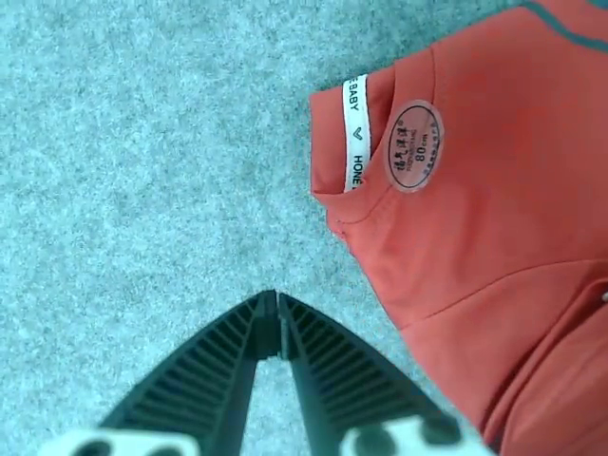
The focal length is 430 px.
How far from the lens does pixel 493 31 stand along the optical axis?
18.3 cm

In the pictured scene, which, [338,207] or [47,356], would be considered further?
[47,356]

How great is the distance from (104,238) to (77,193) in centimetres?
2.8

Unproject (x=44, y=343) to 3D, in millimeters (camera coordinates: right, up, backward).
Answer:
(-147, -65, -245)

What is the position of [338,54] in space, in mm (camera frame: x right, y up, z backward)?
(17, 81, -200)

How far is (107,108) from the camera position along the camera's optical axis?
8.70 inches

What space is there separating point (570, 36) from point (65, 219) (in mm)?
254

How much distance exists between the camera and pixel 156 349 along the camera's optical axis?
0.767ft

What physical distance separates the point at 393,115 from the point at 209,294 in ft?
0.42

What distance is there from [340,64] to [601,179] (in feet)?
0.40

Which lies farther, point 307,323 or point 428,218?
point 428,218

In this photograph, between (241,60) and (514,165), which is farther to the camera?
(241,60)

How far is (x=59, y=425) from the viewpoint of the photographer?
25.0 centimetres

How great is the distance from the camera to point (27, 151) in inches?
9.11

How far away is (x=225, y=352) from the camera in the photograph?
0.10m

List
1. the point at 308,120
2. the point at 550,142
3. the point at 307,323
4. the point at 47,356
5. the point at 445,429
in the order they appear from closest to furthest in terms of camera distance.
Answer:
the point at 445,429 < the point at 307,323 < the point at 550,142 < the point at 308,120 < the point at 47,356

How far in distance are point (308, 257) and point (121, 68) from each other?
13.4cm

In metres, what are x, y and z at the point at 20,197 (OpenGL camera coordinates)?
(-0.154, 0.017, -0.235)

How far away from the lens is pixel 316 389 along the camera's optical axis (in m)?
0.09

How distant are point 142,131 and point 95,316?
10.5 centimetres

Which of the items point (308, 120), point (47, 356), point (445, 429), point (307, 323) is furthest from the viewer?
point (47, 356)

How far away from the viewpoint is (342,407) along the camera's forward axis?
8.5 centimetres

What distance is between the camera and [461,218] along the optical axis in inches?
7.28
